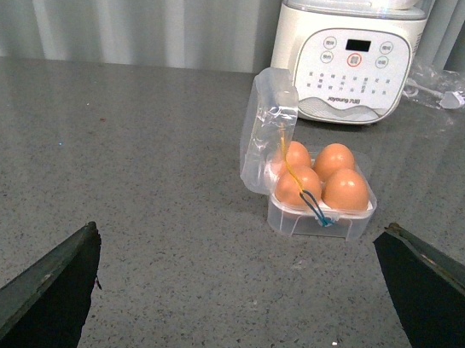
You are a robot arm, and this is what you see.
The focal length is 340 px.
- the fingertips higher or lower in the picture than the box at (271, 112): Lower.
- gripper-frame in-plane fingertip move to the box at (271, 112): Right: 0.04 m, then down: 0.03 m.
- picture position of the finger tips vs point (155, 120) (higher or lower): Lower.
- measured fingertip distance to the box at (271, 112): 0.18 m.
